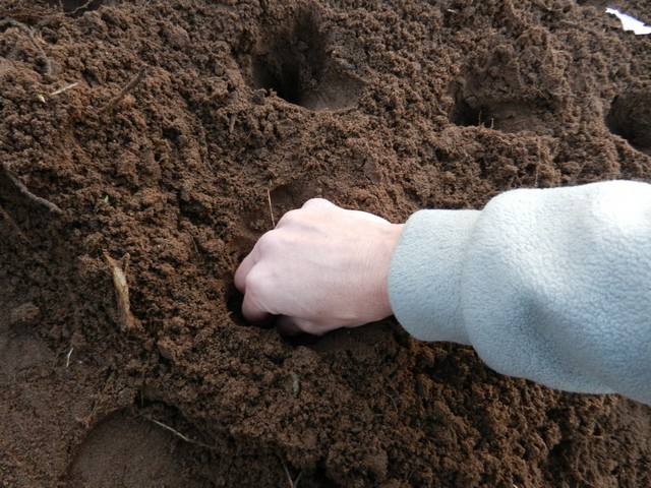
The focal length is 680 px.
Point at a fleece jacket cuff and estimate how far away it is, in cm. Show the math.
Pixel: (428, 282)
Edges: (424, 340), (437, 210)
Size in the image = √((437 − 424)² + (340 − 210)²) = 131 px
Real size ≈ 8.0 cm
Depth = focal length × real size ÷ size in the image = 680 × 8.0 ÷ 131 = 41.5 cm
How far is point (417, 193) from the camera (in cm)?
54.7
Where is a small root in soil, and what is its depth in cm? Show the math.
Pixel: (125, 90)
Edges: (101, 113), (145, 70)
Size in the image = √((145 − 101)² + (113 − 70)²) = 62 px
Real size ≈ 4.5 cm
Depth = focal length × real size ÷ size in the image = 680 × 4.5 ÷ 62 = 49.4 cm
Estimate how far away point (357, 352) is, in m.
0.484
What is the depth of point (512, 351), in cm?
37.7
